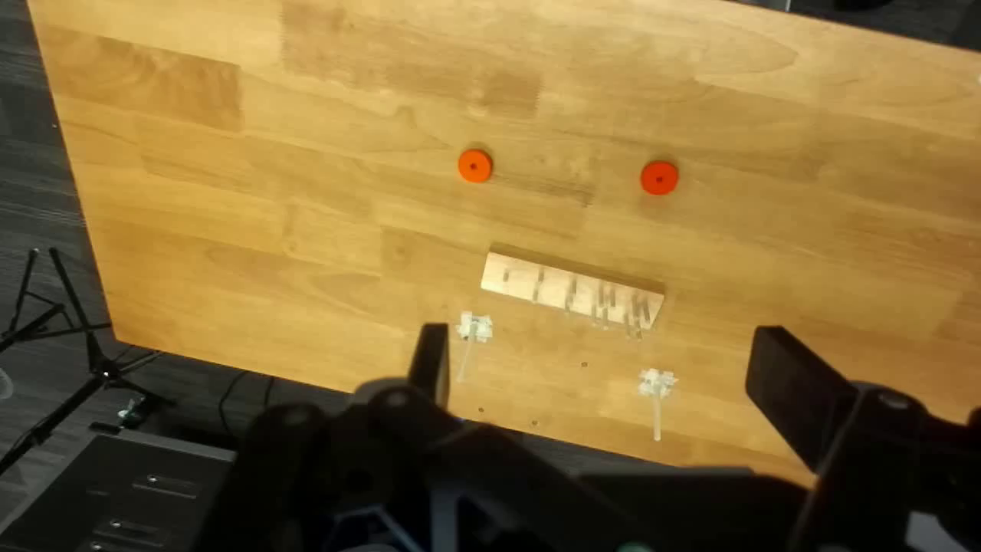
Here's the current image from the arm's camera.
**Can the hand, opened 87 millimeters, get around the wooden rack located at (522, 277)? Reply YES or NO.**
YES

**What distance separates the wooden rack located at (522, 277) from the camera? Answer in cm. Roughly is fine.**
68 centimeters

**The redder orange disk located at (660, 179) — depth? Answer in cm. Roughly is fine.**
59 centimeters

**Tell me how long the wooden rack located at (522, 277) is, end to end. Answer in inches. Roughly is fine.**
8 inches

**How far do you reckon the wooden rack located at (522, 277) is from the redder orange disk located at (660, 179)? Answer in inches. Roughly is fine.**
8 inches

